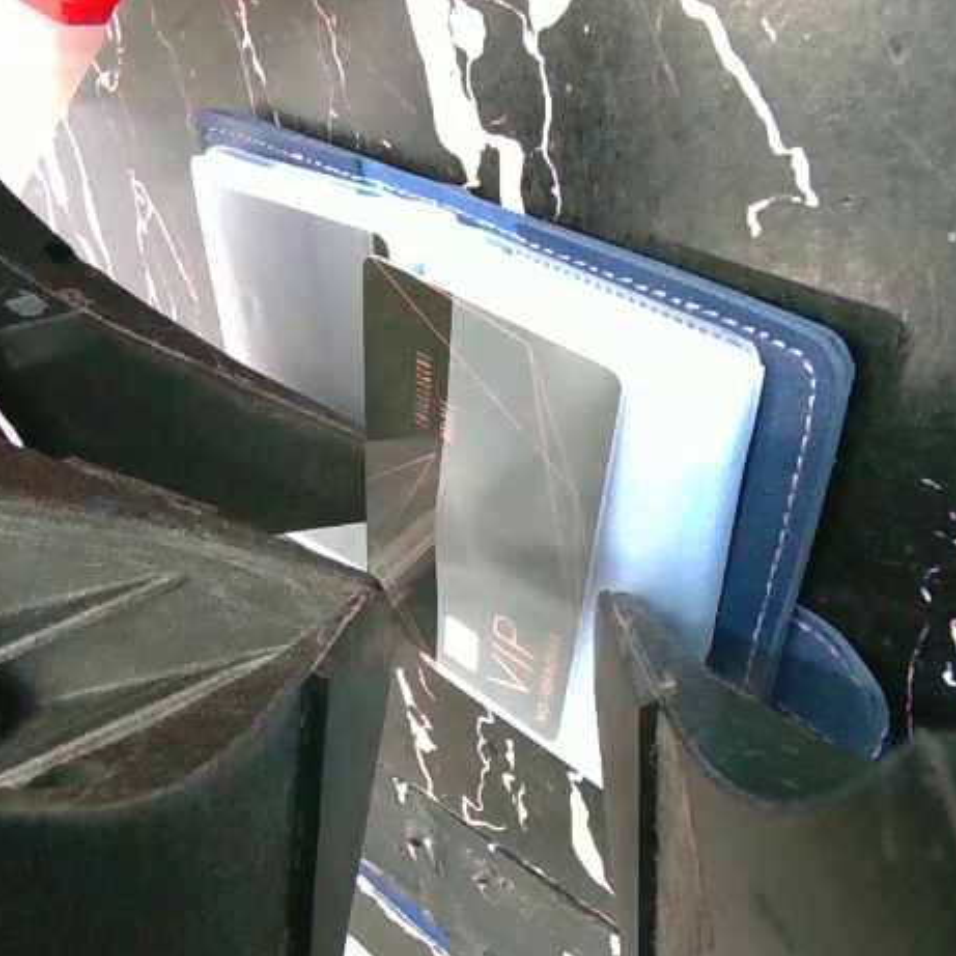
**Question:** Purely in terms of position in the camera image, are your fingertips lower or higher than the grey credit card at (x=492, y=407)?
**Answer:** lower

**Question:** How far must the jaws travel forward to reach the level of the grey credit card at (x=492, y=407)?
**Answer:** 2.5 cm

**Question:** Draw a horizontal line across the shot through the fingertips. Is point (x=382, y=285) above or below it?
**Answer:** above

